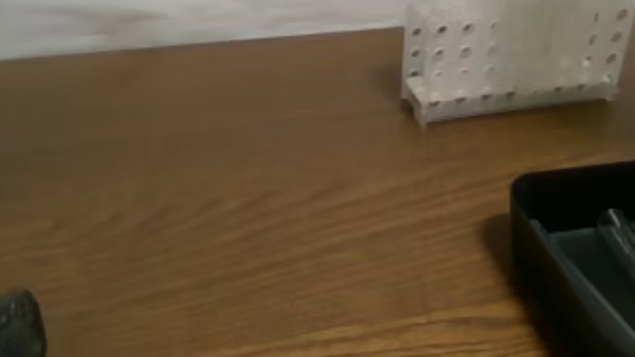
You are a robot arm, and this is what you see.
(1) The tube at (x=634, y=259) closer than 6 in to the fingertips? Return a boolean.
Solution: false
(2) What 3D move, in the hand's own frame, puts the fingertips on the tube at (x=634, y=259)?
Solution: right 6.1 in, down 6.3 in, forward 8.3 in
